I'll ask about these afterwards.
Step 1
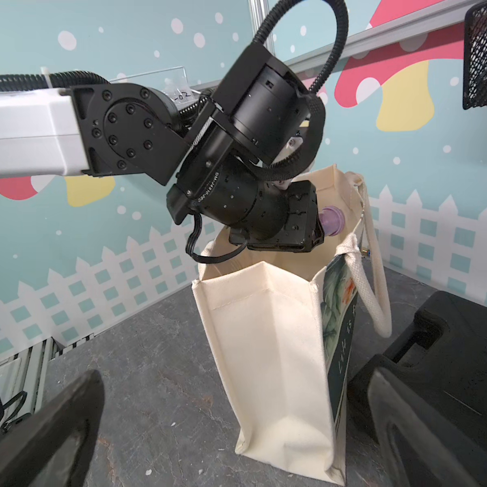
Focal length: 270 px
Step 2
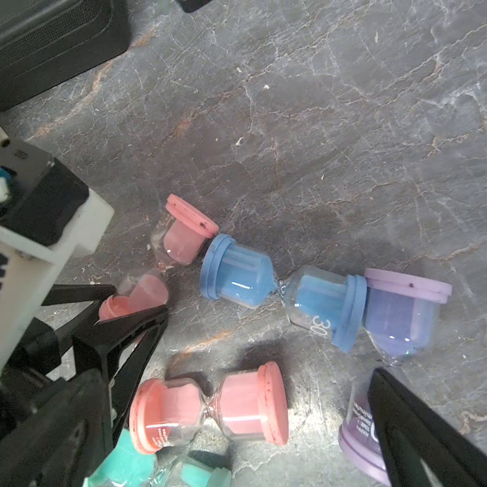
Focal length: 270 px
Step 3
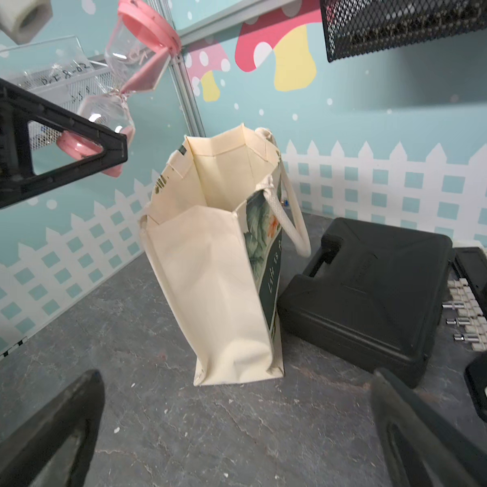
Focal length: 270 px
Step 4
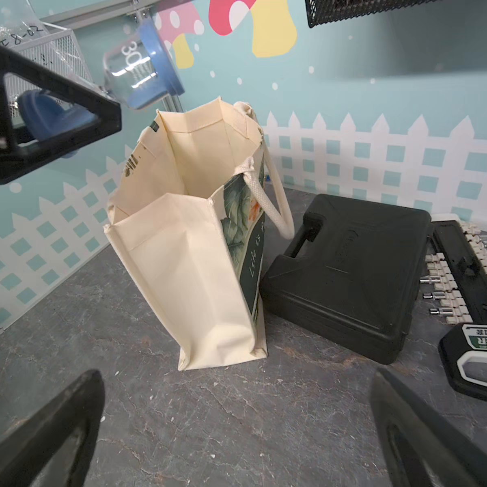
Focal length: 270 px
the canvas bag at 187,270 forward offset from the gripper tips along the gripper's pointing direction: 19.9 centimeters
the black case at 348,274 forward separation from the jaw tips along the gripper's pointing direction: 25.4 centimeters
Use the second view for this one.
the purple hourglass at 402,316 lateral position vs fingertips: Right: 9.0 centimeters
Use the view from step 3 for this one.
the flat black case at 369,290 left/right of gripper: Right
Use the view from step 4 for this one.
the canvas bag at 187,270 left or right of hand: Left
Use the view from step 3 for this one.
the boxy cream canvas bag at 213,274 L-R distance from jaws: Left: 3.1 centimeters
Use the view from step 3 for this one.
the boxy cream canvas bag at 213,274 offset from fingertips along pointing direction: 20.5 centimeters
